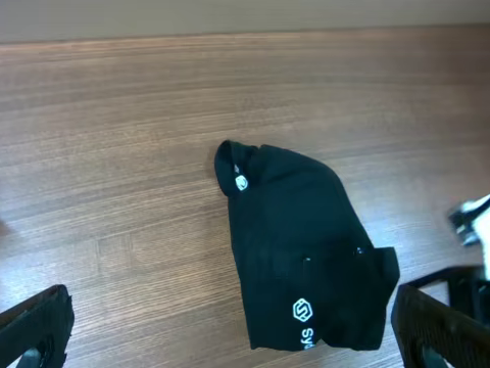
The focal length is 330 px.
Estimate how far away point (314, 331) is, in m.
0.35
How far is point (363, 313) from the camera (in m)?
0.36
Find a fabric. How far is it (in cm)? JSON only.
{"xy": [320, 279], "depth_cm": 36.5}
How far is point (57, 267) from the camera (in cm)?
36.6
